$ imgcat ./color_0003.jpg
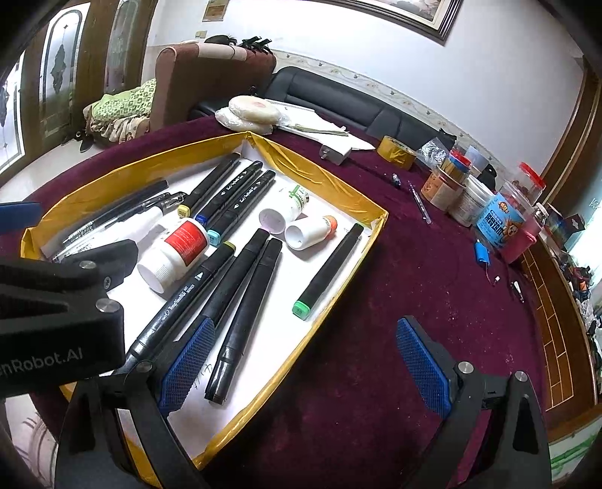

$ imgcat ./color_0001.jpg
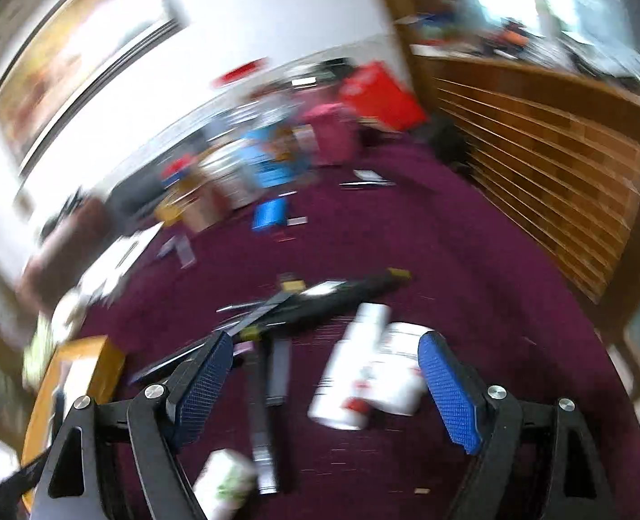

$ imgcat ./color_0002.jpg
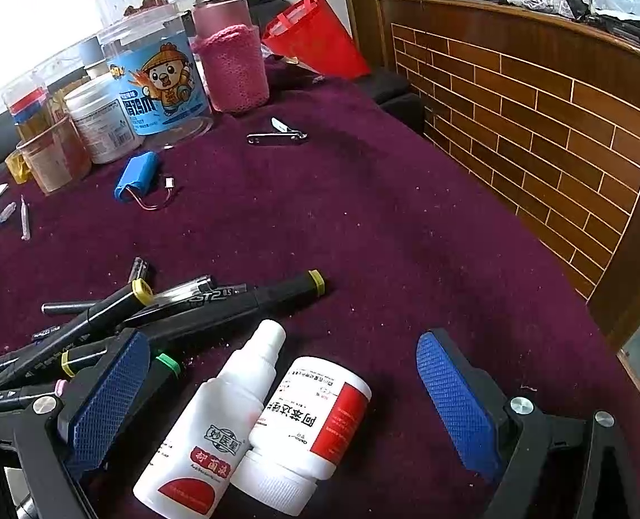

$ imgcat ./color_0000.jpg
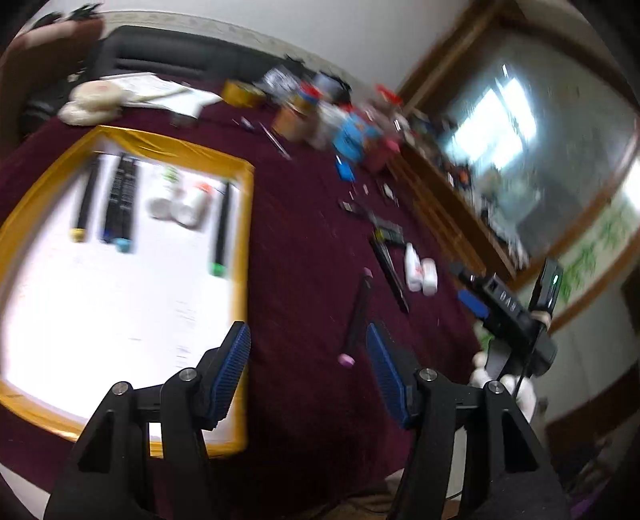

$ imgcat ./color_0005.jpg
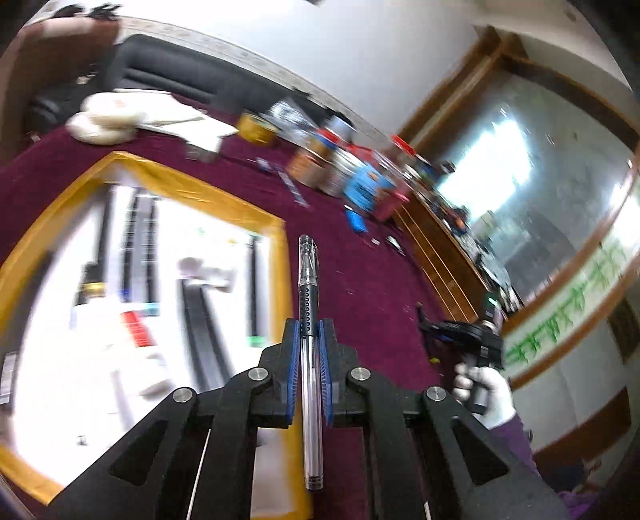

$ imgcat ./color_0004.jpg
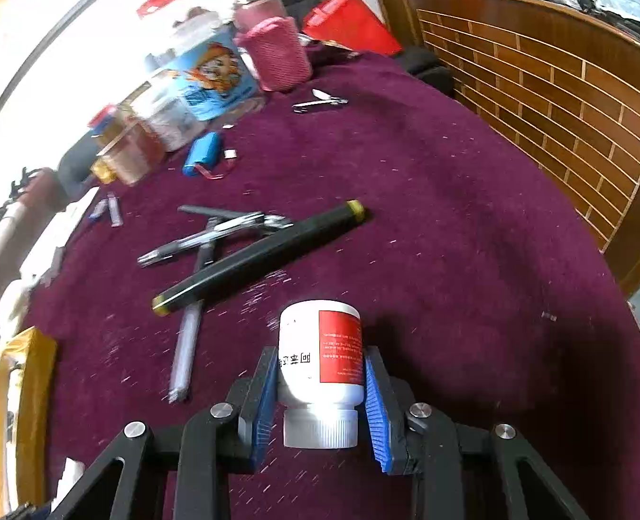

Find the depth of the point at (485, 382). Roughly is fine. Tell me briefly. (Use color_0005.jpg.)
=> Somewhere near 10 inches.
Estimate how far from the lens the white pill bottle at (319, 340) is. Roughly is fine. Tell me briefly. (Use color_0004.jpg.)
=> Roughly 4 inches.
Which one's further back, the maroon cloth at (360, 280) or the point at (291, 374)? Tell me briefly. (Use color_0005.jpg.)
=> the maroon cloth at (360, 280)
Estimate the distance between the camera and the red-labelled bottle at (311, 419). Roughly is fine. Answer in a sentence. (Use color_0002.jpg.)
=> I'd say 4 inches.
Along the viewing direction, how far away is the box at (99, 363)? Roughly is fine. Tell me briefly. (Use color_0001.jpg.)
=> About 10 inches.
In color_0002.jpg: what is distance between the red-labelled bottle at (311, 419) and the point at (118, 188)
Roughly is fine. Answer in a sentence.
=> They're about 11 inches apart.
